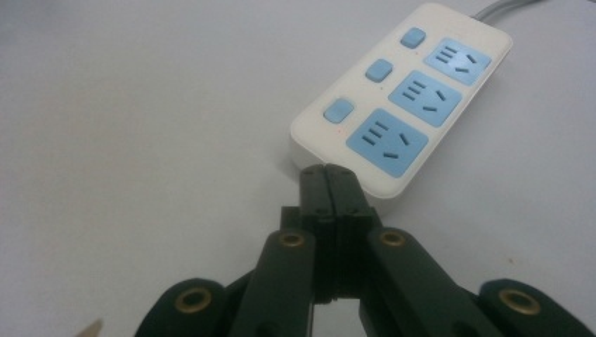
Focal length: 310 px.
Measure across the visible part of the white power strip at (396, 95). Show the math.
Physical size ≈ 6.9 cm
Edges: (355, 65), (445, 132)
Size in the image = sqrt((445 - 355)^2 + (132 - 65)^2) = 112 px
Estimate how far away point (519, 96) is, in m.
0.223
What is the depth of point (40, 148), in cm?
19.6
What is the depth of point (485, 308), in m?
0.056
